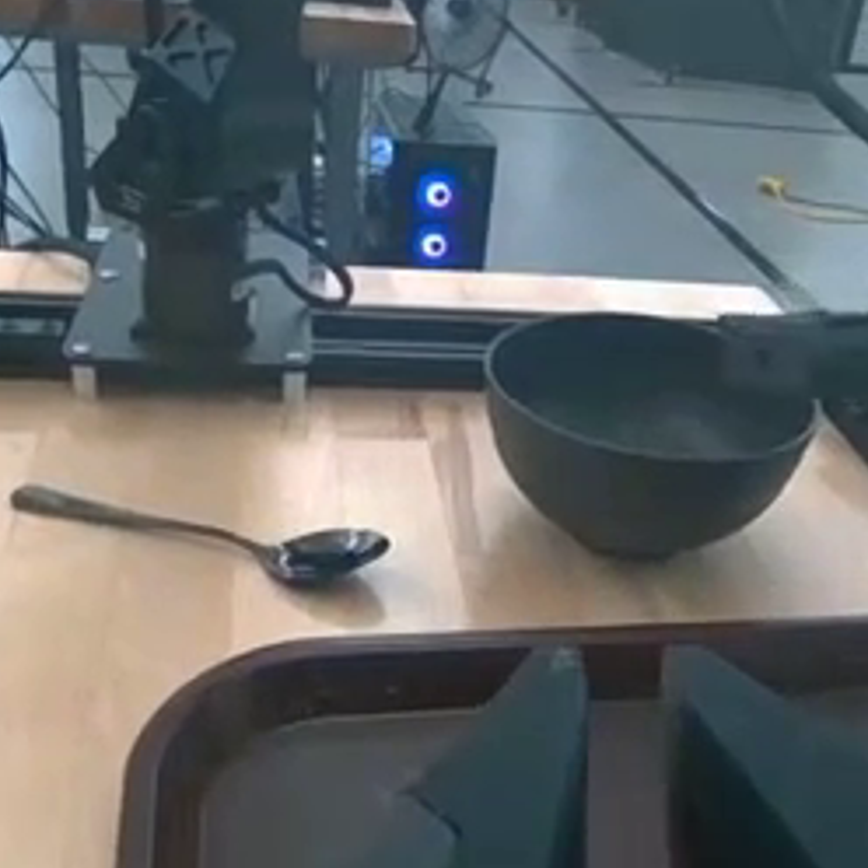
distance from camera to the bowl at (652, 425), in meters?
0.565m.

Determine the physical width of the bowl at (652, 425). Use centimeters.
14.1cm.

